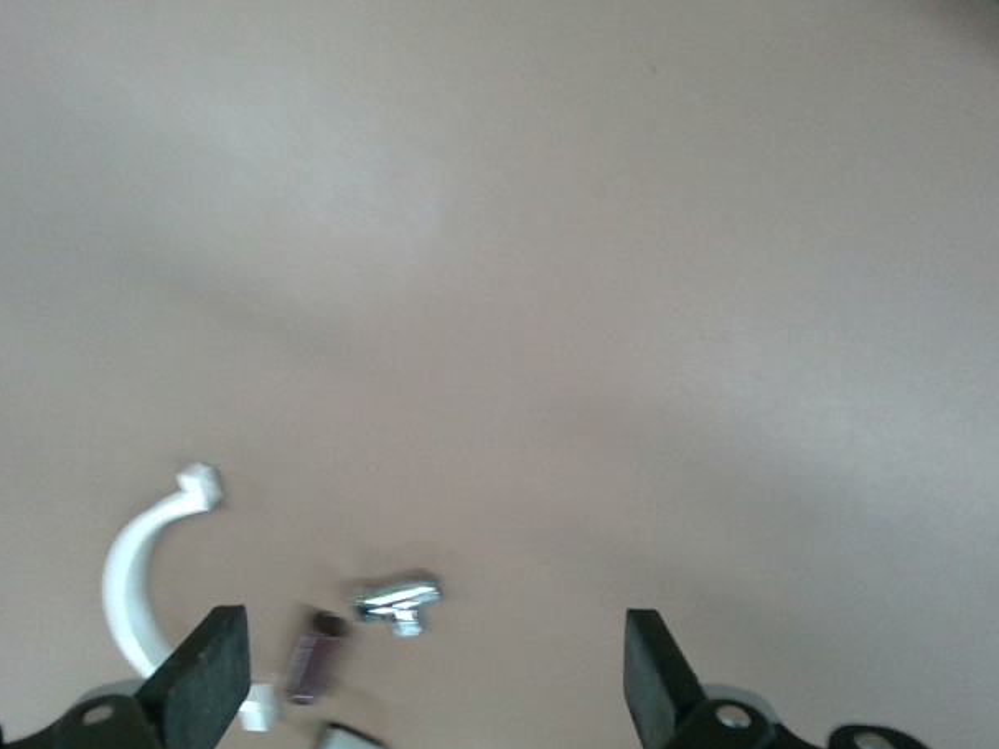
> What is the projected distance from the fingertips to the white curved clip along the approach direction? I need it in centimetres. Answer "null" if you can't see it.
~29.7 centimeters.
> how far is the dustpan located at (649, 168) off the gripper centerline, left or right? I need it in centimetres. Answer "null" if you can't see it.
null
